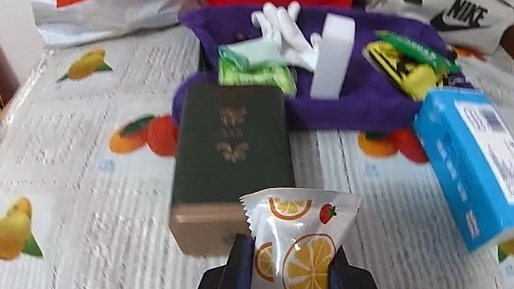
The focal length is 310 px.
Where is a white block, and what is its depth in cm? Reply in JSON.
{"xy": [336, 44], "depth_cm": 26.6}
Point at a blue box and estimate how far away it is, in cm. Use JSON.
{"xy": [489, 184], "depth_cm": 21.4}
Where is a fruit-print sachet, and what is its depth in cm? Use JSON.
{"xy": [297, 227], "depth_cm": 11.1}
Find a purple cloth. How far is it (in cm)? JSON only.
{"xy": [370, 103], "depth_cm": 28.2}
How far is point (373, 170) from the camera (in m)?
0.28
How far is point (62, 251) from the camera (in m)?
0.19
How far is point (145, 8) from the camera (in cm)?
34.5
